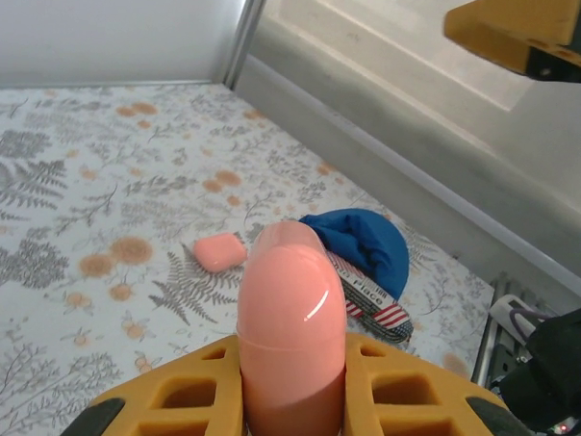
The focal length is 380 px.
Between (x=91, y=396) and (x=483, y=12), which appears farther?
(x=91, y=396)

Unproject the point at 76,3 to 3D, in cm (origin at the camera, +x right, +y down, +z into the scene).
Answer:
(-33.0, -33.1, 57.2)

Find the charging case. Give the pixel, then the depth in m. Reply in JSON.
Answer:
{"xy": [290, 312], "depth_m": 0.068}

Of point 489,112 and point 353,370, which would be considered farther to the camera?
point 489,112

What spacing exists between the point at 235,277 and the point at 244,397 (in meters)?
0.360

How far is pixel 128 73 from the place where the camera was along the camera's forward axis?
0.722 metres

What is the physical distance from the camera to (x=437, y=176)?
0.779 m

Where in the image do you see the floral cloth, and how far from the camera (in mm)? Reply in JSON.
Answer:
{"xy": [70, 176], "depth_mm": 441}

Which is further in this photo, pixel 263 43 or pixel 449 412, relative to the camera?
pixel 263 43

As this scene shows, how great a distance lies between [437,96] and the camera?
738mm

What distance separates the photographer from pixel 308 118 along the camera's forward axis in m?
0.893

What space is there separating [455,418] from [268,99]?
0.932m

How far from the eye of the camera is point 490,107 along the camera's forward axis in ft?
2.285

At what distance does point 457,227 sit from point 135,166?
0.627m

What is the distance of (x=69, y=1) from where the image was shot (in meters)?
0.563

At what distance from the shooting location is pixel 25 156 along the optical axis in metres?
0.435

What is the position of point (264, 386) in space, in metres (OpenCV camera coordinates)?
(-0.005, 0.031, 0.071)

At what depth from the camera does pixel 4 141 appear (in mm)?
438

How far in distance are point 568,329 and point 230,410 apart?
43.3 cm
